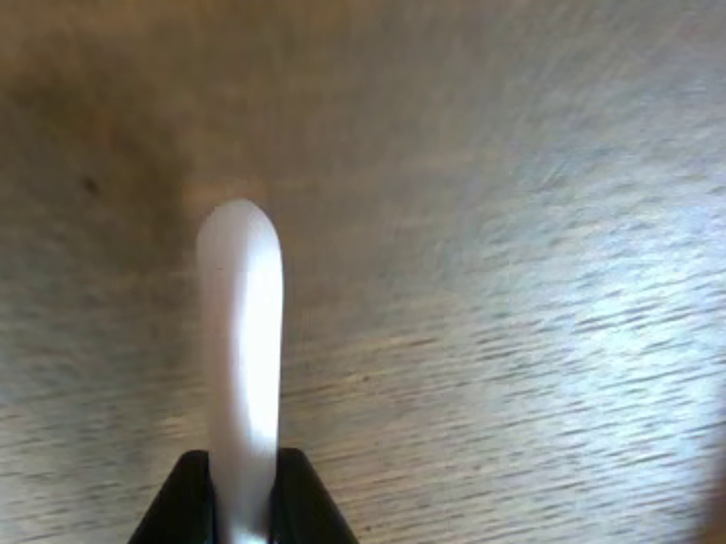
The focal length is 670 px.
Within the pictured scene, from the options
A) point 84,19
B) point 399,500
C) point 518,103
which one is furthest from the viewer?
point 399,500

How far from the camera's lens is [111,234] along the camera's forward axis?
90 mm

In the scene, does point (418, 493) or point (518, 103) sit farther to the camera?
point (418, 493)

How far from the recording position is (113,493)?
110 mm

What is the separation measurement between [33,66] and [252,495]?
0.201 feet

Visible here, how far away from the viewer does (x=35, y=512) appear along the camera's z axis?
0.355ft

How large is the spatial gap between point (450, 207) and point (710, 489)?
8.8 cm

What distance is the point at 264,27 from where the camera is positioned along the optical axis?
0.084 m

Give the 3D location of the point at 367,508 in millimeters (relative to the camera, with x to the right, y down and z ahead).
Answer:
(0, 44, 126)

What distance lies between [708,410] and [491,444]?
1.64 inches

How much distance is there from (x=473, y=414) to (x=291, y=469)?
1.83 inches

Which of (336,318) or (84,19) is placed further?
(336,318)

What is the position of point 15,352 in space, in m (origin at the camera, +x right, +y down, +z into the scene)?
(-0.053, 0.012, 0.094)

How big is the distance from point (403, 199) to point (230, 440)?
43mm

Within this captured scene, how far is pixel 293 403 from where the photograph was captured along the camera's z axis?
0.111 metres

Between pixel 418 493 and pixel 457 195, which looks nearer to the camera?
pixel 457 195

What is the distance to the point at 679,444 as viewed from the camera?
5.43 inches

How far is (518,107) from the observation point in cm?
9.8

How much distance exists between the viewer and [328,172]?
95 mm

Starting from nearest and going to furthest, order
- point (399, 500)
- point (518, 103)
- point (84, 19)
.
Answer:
1. point (84, 19)
2. point (518, 103)
3. point (399, 500)

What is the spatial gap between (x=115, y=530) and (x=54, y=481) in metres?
0.015

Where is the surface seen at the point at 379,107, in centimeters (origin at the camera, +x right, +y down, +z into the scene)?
(0.2, -2.3, 9.3)

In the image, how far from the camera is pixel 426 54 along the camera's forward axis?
0.092 m
